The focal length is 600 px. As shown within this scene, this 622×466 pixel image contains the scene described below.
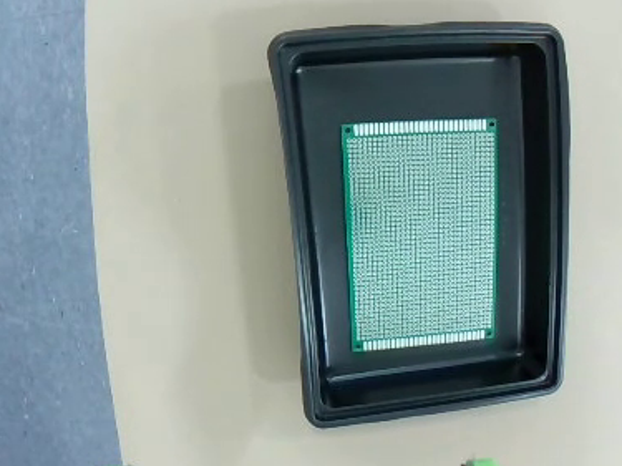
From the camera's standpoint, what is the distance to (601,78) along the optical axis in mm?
294

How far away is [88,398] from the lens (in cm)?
124.5

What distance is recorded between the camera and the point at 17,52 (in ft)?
3.53

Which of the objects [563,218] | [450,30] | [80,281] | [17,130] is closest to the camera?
[450,30]

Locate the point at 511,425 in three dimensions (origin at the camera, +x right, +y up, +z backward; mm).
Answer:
(122, -114, -334)

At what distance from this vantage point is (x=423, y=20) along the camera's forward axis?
0.28m

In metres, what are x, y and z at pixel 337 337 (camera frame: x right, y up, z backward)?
(0.014, -0.055, -0.311)

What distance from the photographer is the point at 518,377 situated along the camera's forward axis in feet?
0.98

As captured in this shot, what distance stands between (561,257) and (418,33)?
0.13m

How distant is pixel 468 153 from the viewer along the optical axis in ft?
0.97

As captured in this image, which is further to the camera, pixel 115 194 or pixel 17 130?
pixel 17 130

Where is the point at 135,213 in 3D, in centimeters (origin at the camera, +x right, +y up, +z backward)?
(-8.8, 1.1, -29.1)

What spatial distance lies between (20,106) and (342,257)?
3.404 ft

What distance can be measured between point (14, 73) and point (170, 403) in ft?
3.35

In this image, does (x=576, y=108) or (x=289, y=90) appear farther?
(x=576, y=108)

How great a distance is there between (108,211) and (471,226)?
18.6 centimetres

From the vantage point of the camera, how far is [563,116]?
0.27 metres

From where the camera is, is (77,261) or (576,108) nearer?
(576,108)

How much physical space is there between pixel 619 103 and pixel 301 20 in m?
0.18

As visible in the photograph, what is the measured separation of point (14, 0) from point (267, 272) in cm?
107.0

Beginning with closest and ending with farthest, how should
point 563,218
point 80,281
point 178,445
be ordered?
point 563,218 → point 178,445 → point 80,281

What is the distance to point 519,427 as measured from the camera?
335mm

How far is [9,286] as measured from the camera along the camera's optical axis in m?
1.18
